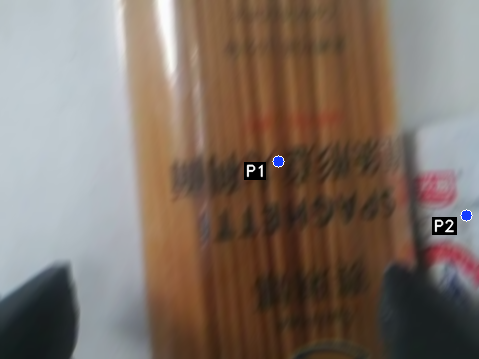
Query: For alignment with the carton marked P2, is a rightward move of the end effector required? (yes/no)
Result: Yes
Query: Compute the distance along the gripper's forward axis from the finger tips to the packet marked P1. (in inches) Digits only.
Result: 0.8
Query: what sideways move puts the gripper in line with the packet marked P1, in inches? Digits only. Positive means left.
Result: -0.6
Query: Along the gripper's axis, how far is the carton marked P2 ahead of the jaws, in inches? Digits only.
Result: 0.9
